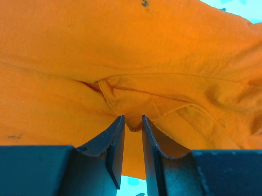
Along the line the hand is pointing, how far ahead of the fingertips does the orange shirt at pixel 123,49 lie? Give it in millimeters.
59

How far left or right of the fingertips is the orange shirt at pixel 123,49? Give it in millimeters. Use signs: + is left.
9

